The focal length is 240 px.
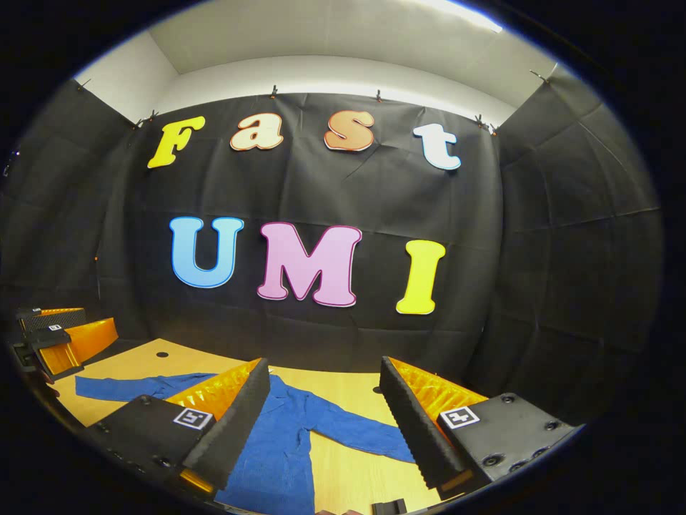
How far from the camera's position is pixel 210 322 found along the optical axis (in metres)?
0.78

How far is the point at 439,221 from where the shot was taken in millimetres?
809

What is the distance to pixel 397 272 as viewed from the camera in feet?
2.62

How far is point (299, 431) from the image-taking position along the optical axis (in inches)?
15.21

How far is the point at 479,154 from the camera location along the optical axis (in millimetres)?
801

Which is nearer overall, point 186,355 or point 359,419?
point 359,419

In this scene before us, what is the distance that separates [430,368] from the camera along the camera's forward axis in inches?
32.34

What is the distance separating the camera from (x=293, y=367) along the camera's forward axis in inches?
31.29

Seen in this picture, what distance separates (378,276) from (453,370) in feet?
2.02

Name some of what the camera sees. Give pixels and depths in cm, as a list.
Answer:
- jacket [282,436]: 35.2 cm

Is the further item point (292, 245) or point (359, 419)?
point (292, 245)

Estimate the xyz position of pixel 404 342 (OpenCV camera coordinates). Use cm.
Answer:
(24.4, 36.9, 81.5)

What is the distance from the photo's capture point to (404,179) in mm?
799

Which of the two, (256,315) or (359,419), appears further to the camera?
(256,315)

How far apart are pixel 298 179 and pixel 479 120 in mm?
988

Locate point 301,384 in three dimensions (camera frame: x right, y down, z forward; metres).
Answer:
(-0.130, 0.490, 0.662)

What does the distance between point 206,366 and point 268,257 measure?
53.4cm

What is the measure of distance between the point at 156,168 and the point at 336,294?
1029 millimetres
